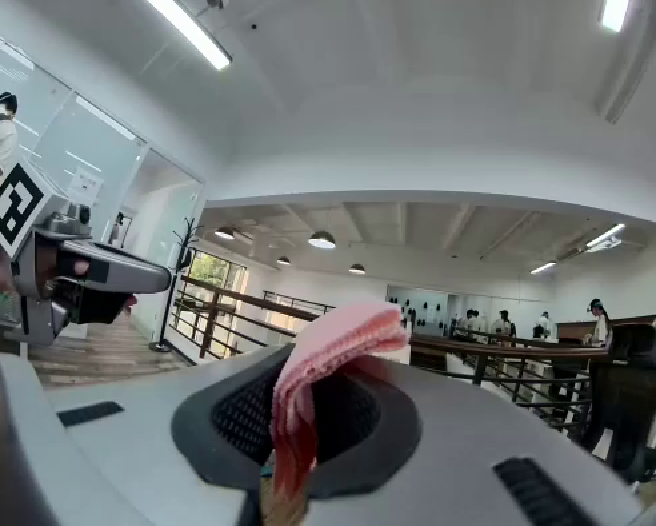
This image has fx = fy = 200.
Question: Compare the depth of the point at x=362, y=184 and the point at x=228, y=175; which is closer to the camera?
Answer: Going with the point at x=362, y=184.

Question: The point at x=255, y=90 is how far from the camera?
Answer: It's about 6.5 ft away.

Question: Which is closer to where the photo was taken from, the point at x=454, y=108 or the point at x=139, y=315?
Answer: Looks like the point at x=454, y=108.

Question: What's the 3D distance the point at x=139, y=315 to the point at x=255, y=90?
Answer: 11.4 ft

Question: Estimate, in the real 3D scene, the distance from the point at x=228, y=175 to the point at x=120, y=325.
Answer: Straight line: 8.6 ft.

